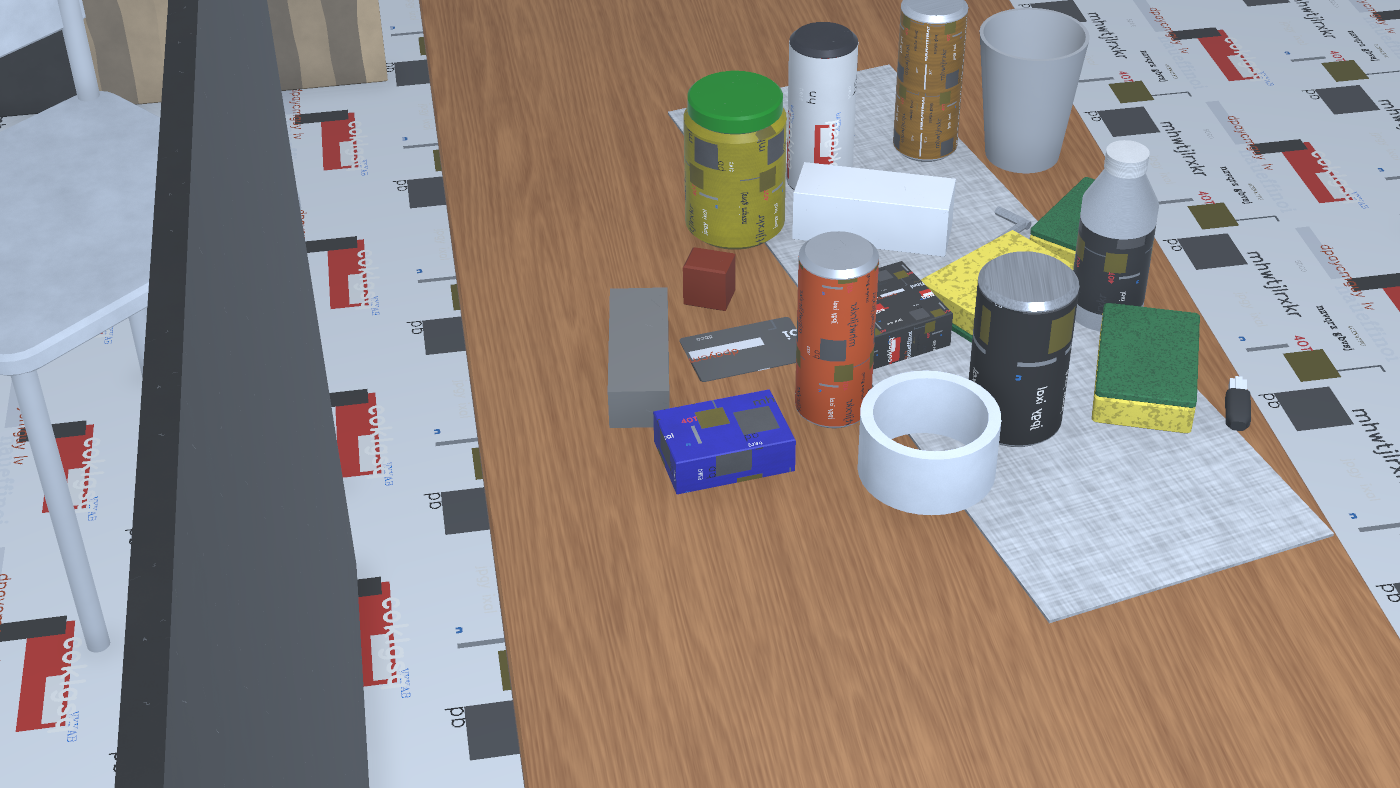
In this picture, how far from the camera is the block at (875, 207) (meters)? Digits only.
1.55

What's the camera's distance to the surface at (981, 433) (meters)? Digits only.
1.37

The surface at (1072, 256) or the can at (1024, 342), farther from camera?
surface at (1072, 256)

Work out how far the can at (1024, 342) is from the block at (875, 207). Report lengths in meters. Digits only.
0.26

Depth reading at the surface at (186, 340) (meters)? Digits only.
1.09

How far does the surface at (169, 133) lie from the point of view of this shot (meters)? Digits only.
1.24

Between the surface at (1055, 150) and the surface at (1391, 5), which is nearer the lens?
surface at (1055, 150)

